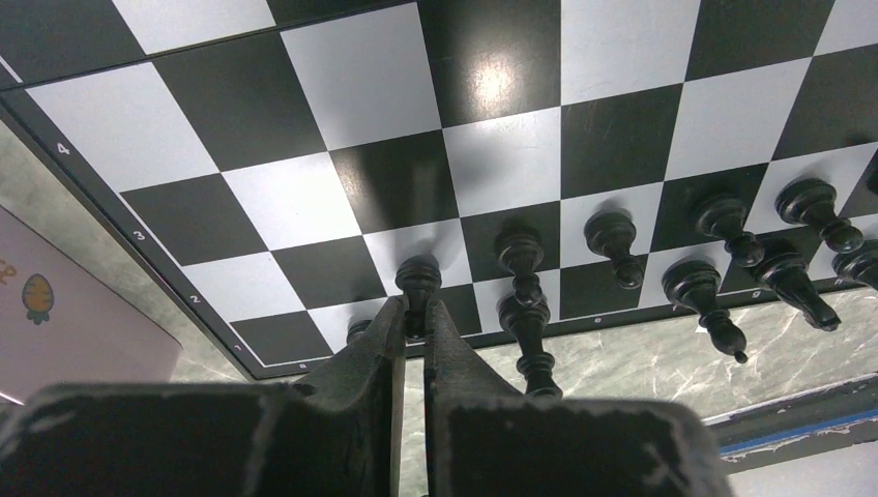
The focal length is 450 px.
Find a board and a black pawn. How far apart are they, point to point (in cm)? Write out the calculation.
Board: pixel (300, 142), depth ≈ 11.9 cm
Black pawn: pixel (611, 232), depth ≈ 14.0 cm
Offset across the image ≈ 9.4 cm
Depth offset = 14.0 - 11.9 = 2.1 cm
Straight-line distance = √(offset across the image² + depth offset²) = √(9.4² + 2.1²) = 9.6 cm
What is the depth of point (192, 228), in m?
0.138
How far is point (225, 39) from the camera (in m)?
0.100
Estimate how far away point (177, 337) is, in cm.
20.3
